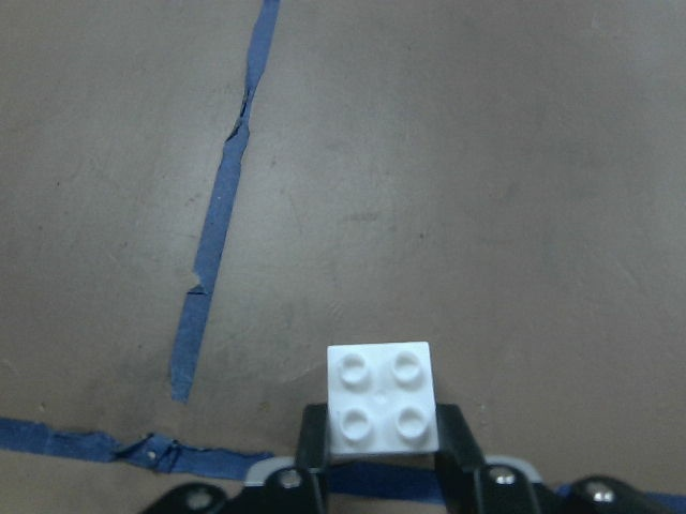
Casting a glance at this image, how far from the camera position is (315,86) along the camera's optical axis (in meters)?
0.22

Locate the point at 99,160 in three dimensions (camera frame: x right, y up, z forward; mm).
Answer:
(-109, 41, 215)

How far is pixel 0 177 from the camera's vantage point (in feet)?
0.70

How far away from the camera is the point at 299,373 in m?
0.17

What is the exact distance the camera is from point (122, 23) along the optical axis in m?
0.25

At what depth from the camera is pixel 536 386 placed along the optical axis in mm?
166

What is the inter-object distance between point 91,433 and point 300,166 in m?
0.12

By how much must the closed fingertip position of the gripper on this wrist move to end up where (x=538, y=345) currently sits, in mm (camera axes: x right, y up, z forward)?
(55, 28, 11)

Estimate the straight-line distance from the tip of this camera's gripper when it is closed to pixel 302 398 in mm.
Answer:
30

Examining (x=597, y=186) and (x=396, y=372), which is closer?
(x=396, y=372)

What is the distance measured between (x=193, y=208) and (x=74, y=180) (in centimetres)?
5.6

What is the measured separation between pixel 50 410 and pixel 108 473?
0.03 m

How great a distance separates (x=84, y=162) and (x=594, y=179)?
0.701 feet

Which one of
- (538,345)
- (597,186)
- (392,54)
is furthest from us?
(392,54)

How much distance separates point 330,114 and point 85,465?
0.16m

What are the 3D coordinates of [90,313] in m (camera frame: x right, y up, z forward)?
(-0.098, -0.022, 0.187)

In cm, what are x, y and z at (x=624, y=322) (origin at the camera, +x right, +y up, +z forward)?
(9.6, -2.4, 17.2)

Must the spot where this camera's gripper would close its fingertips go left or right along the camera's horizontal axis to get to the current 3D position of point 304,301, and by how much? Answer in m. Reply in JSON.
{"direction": "left", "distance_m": 0.027}

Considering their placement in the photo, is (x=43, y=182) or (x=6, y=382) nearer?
(x=6, y=382)

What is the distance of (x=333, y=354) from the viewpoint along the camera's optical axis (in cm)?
15.3

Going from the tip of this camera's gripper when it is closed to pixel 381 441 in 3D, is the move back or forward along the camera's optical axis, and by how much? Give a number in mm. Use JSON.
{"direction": "back", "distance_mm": 20}

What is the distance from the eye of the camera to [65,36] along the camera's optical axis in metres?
0.25

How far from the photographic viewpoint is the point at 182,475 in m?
0.16

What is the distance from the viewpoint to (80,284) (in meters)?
0.19

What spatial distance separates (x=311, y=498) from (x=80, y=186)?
169mm

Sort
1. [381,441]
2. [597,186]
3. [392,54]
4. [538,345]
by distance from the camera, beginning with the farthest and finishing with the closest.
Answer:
[392,54] > [597,186] > [538,345] > [381,441]

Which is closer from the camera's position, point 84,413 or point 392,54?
point 84,413
